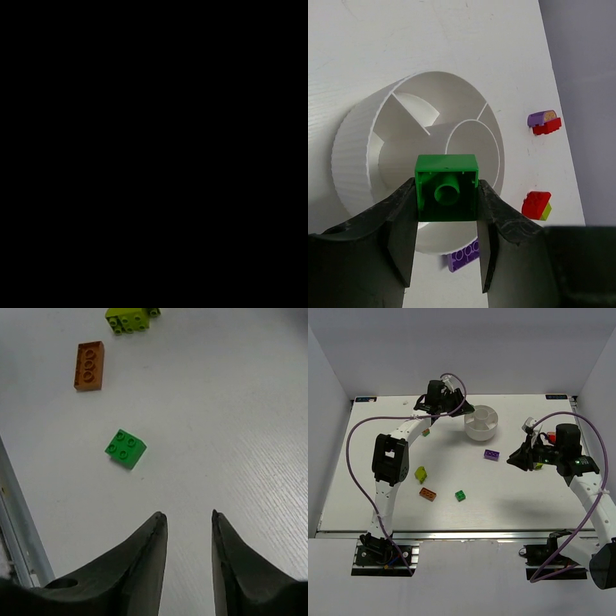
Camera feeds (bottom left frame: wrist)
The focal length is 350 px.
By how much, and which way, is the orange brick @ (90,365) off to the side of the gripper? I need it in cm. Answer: Left 14.0 cm.
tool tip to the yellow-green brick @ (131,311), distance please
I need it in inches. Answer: Approx. 14.3 in.
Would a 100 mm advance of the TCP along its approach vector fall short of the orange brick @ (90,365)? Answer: Yes.
